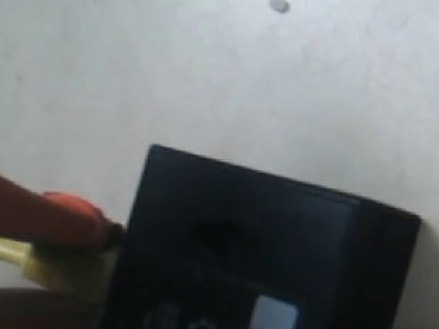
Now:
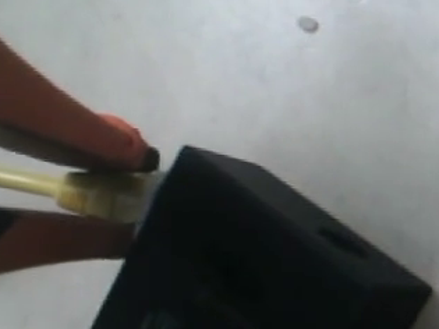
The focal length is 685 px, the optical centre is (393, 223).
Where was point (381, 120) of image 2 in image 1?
[344, 97]
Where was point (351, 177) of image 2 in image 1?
[314, 152]
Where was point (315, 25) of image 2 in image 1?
[286, 6]
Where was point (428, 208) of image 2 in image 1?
[386, 181]
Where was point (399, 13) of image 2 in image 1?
out of view
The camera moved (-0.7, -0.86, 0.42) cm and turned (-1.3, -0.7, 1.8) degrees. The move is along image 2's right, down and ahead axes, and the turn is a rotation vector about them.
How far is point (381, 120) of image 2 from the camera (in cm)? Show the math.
Match in image 1: (344, 97)
Lens distortion: small
Without the rotation = (344, 97) rotated by (1.3, 0.7, -1.8) degrees = (348, 82)
Parallax in y = 82 − 120 = -38 px
Pixels from centre = 82 − 223 = -141 px
Depth = (focal length × move down − pixels from centre × move ahead) ÷ parallax = (685 × (-0.86) − (-141) × 0.42) ÷ (-38) = (-589.1 − (-59.22)) ÷ (-38) = -529.88 ÷ (-38) = 13.9 cm
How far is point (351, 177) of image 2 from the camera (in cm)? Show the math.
Match in image 1: (314, 152)
Lens distortion: small
Without the rotation = (314, 152) rotated by (1.3, 0.7, -1.8) degrees = (320, 139)
Parallax in y = 139 − 177 = -38 px
Pixels from centre = 139 − 223 = -84 px
Depth = (focal length × move down − pixels from centre × move ahead) ÷ parallax = (685 × (-0.86) − (-84) × 0.42) ÷ (-38) = (-589.1 − (-35.28)) ÷ (-38) = -553.82 ÷ (-38) = 14.6 cm
